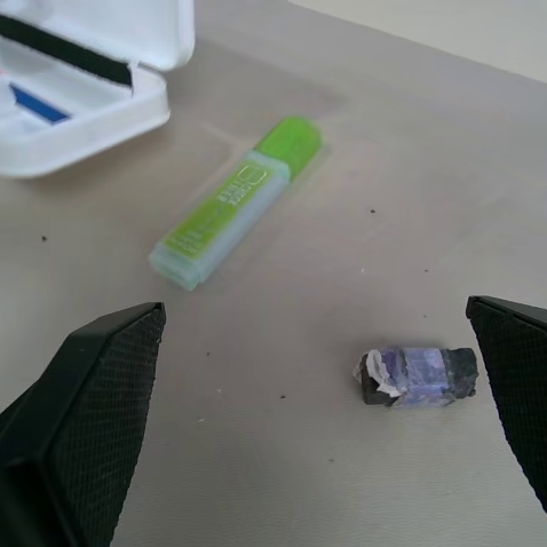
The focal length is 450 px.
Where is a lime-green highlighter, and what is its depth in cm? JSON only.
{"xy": [190, 252], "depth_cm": 18.5}
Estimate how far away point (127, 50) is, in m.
0.235
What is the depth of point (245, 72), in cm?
29.9
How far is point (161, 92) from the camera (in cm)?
22.0
